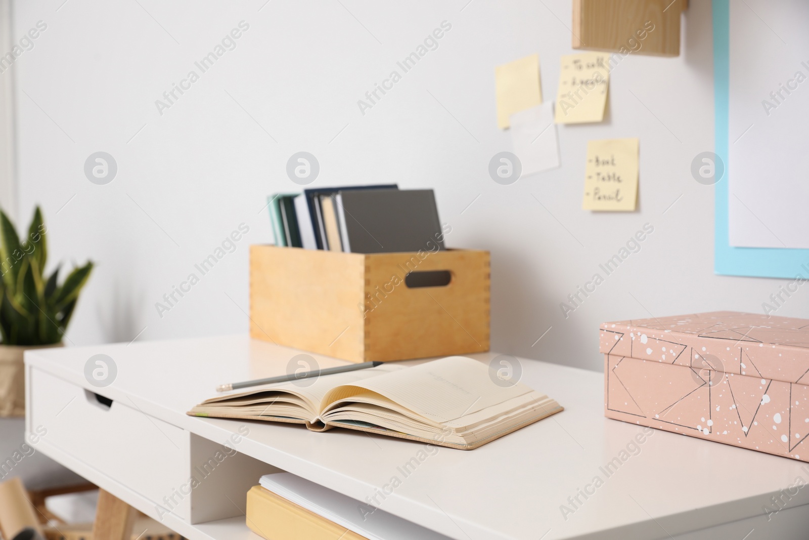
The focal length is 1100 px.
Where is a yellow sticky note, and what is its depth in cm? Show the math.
Position in the image: (517, 87)
Edge pixels: (500, 128), (532, 54)
Span in pixels = √((532 - 500)² + (128 - 54)²) = 81 px
Actual span ≈ 9.1 cm
Distance from the camera = focal length · actual span / span in pixels = 1100 · 9.1 / 81 = 123.6 cm
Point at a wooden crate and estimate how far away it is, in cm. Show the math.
Position in the image: (370, 302)
Edge pixels: (250, 295), (488, 308)
Span in pixels = √((488 - 250)² + (308 - 295)²) = 238 px
Actual span ≈ 25.6 cm
Distance from the camera = focal length · actual span / span in pixels = 1100 · 25.6 / 238 = 118.3 cm
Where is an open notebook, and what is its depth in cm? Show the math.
Position in the image: (398, 402)
Edge pixels: (197, 405), (560, 408)
Span in pixels = √((560 - 197)² + (408 - 405)²) = 363 px
Actual span ≈ 30.0 cm
Distance from the camera = focal length · actual span / span in pixels = 1100 · 30.0 / 363 = 90.9 cm
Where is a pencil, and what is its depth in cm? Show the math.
Position in the image: (297, 376)
Edge pixels: (216, 389), (381, 362)
Span in pixels = √((381 - 216)² + (389 - 362)²) = 167 px
Actual span ≈ 15.3 cm
Distance from the camera = focal length · actual span / span in pixels = 1100 · 15.3 / 167 = 100.8 cm
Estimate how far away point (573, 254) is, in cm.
120.0
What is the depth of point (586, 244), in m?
1.186
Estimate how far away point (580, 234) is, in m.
1.192
